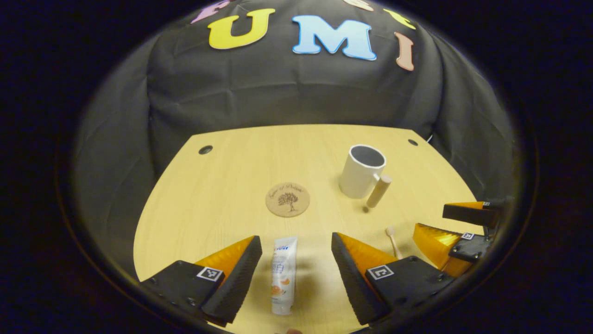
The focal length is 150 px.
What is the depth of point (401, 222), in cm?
26.9
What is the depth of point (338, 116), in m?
0.735
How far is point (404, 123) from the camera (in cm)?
72.7
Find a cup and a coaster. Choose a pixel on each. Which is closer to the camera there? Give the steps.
Cup: pixel (361, 179), depth ≈ 28.7 cm
Coaster: pixel (287, 196), depth ≈ 34.0 cm
Depths: 28.7 < 34.0
Closer: cup
